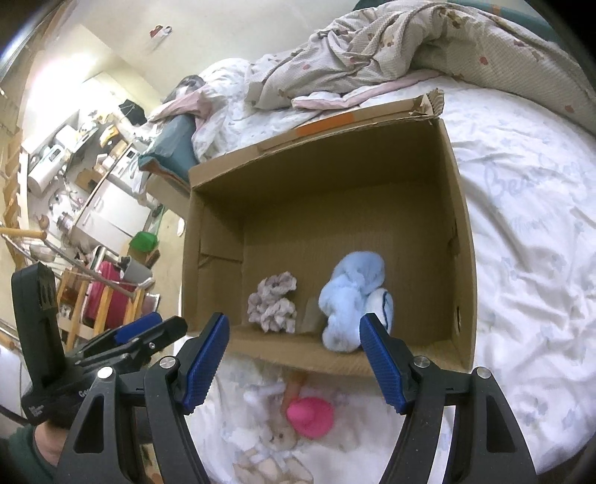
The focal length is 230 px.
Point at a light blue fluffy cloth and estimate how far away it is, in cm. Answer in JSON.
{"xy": [346, 298], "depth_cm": 17.9}
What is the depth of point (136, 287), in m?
1.47
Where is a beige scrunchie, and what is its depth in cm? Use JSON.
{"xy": [273, 307], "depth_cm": 25.2}
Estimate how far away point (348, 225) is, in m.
0.26
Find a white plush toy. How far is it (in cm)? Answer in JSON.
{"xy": [253, 395], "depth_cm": 20.8}
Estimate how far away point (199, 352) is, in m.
0.08
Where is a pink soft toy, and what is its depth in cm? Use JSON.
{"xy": [311, 417], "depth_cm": 18.1}
